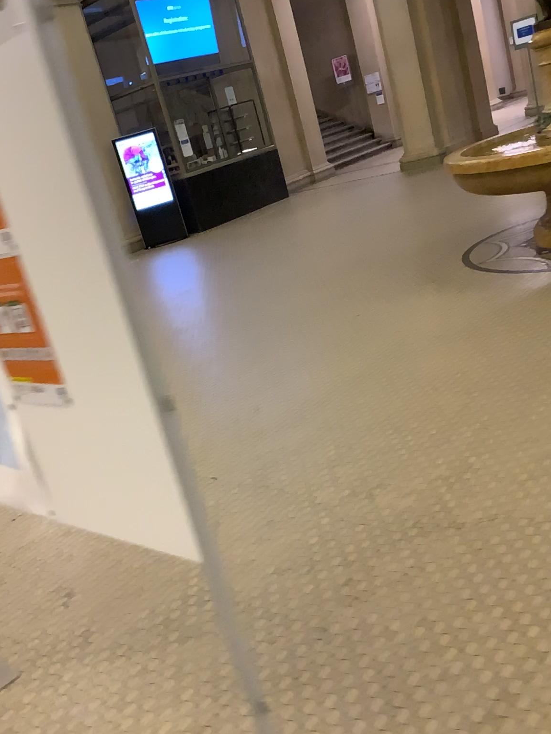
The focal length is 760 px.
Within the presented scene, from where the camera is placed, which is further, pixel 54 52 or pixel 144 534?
pixel 144 534

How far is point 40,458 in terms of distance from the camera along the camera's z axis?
1.57 metres

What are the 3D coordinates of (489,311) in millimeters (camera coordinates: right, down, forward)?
(1301, -338, 4656)

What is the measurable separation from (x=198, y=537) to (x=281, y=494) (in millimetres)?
1814

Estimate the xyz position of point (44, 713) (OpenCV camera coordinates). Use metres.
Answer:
(-0.67, 1.00, 2.22)

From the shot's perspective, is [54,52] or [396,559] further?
[396,559]

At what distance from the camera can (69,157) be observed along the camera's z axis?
113cm

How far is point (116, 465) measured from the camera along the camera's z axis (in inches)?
54.8

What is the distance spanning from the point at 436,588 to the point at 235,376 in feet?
8.38

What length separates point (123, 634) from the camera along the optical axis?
2477mm

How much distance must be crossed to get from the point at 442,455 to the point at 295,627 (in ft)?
3.58

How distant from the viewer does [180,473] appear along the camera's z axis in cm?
130

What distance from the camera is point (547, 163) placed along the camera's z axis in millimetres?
4970

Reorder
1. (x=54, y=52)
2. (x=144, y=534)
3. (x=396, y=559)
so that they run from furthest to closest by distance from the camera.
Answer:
(x=396, y=559)
(x=144, y=534)
(x=54, y=52)

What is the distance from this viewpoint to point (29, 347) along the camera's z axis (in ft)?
4.73

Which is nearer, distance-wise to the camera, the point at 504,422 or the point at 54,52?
the point at 54,52

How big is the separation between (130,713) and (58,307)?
1339 mm

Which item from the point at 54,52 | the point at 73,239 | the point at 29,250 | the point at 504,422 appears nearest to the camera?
the point at 54,52

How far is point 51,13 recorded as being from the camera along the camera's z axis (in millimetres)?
1085

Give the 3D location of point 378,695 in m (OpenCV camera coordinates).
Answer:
(0.26, 0.83, 1.96)

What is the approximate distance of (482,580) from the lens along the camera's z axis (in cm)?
228

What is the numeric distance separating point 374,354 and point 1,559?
2.32 meters

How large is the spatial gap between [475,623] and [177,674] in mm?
858
